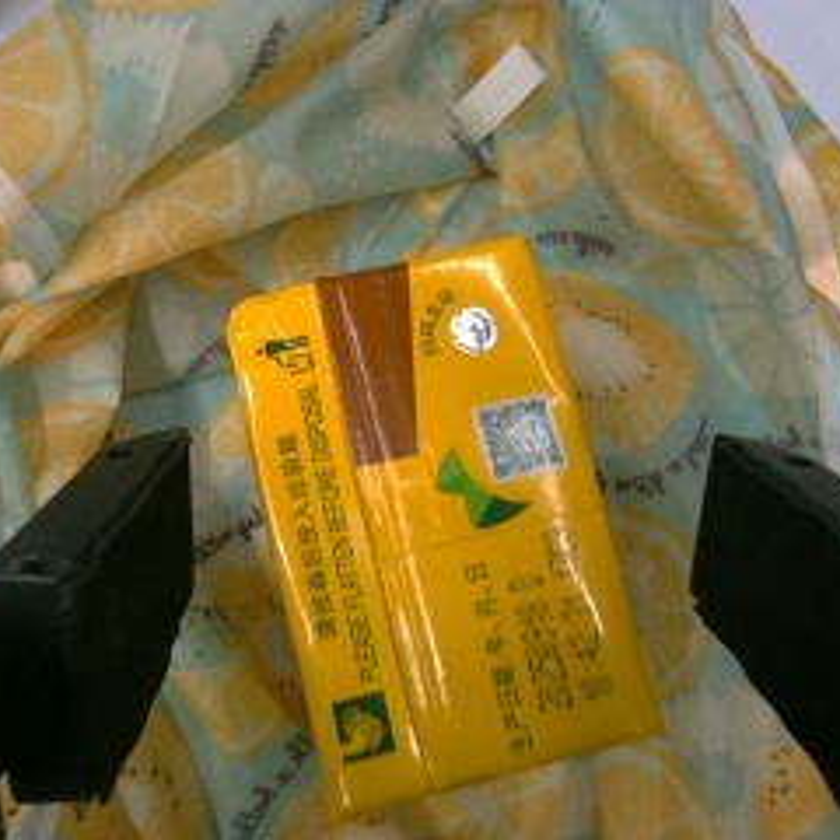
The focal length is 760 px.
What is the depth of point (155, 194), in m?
0.16
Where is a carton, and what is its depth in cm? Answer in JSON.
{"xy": [442, 526], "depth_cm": 9.1}
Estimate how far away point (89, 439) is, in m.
0.16
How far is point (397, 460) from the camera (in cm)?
9.2
